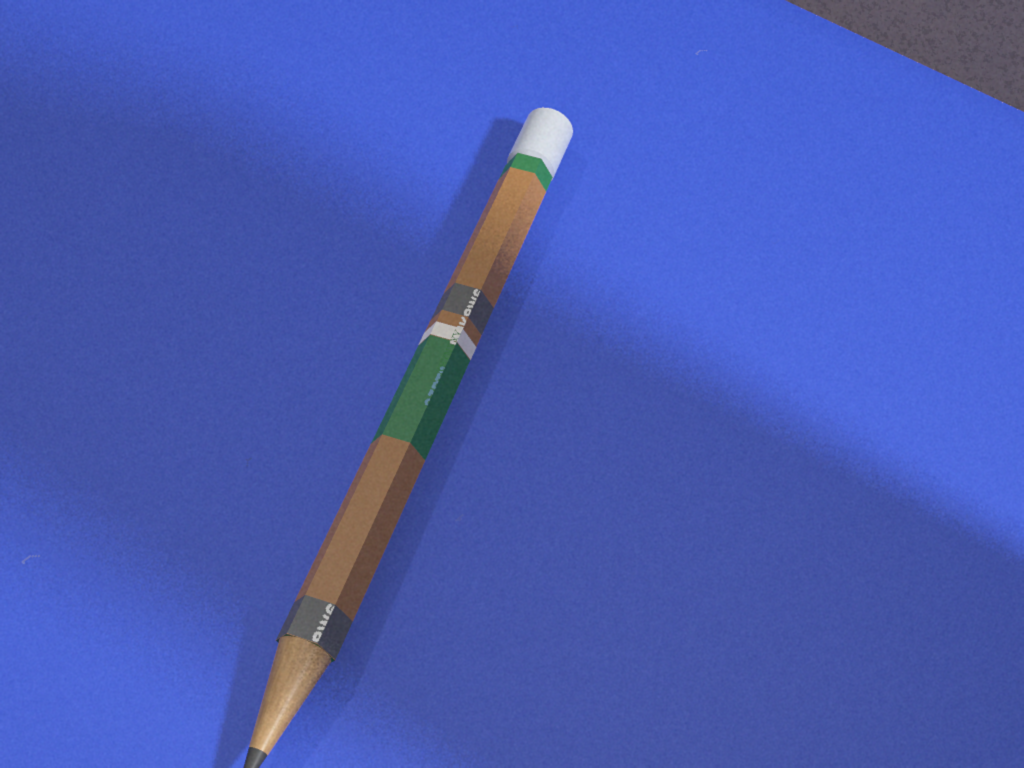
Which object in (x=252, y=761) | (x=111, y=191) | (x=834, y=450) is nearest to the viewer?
(x=252, y=761)

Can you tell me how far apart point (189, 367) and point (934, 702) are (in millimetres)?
134

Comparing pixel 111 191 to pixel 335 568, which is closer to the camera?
pixel 335 568

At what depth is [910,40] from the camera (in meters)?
0.272

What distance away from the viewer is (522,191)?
0.782 ft

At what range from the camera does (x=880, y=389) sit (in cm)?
22.4

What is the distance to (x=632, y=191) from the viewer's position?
251 millimetres

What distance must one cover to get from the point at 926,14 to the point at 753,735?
15.8cm

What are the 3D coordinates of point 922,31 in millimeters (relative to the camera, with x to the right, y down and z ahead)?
(86, -74, 268)

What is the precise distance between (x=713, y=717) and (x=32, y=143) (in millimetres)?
173

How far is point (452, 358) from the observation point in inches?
8.52

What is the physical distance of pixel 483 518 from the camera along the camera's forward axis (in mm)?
208

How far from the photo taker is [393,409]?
0.689 ft

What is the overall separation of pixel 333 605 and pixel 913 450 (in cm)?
10.1

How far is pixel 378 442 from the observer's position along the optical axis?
20.6 centimetres

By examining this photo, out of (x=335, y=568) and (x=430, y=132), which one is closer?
(x=335, y=568)

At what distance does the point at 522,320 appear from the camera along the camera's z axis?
9.13 inches

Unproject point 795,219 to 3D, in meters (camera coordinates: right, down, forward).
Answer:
(0.055, -0.032, 0.247)

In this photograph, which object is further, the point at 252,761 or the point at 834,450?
the point at 834,450

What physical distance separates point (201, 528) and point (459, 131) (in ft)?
0.328

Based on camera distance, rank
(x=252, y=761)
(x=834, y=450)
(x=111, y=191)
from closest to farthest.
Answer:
(x=252, y=761) → (x=834, y=450) → (x=111, y=191)

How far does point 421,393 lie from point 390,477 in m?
0.017

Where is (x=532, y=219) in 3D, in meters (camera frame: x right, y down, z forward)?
(0.004, -0.031, 0.239)
